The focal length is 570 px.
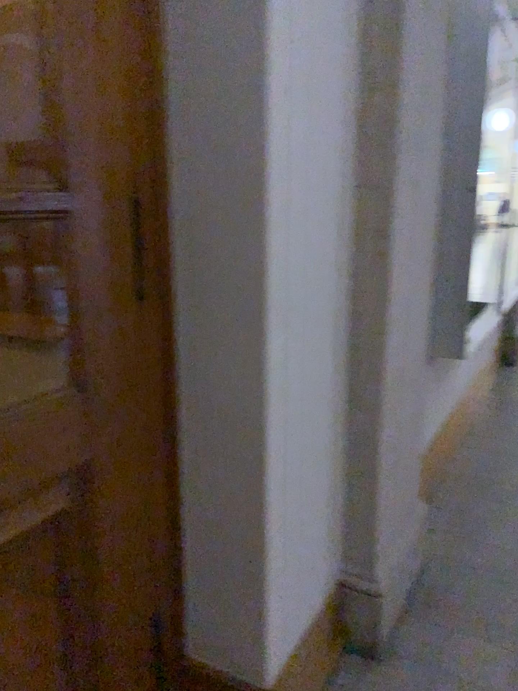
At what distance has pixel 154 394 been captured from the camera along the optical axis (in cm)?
128

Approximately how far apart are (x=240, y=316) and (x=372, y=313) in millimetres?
543

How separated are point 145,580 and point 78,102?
3.65 ft

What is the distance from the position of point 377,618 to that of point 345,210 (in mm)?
1342

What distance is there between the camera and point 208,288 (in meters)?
1.27

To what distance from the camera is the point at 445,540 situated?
2.44 m

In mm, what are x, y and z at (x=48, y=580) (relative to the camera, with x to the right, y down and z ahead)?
(-411, 476, 1127)

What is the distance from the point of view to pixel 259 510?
1367mm

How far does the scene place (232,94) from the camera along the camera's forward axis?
1.15 metres

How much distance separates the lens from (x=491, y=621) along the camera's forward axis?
2.00 m

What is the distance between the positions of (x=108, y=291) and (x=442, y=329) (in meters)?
1.96

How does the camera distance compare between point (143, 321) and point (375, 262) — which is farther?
point (375, 262)

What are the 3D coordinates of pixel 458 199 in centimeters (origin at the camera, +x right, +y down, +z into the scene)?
(90, -62, 256)

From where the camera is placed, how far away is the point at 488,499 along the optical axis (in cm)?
281

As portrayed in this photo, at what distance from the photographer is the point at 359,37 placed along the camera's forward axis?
4.75ft

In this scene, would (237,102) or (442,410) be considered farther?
(442,410)

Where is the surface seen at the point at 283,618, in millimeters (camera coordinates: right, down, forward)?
(70, 774, 1584)

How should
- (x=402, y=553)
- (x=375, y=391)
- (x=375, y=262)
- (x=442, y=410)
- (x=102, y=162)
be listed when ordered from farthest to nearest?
1. (x=442, y=410)
2. (x=402, y=553)
3. (x=375, y=391)
4. (x=375, y=262)
5. (x=102, y=162)

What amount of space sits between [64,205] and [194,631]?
1.13m

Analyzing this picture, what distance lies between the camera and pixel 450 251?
8.52 ft

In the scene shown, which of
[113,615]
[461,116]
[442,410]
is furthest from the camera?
[442,410]

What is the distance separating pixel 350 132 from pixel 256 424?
0.80 metres

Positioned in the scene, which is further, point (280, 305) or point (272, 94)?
point (280, 305)
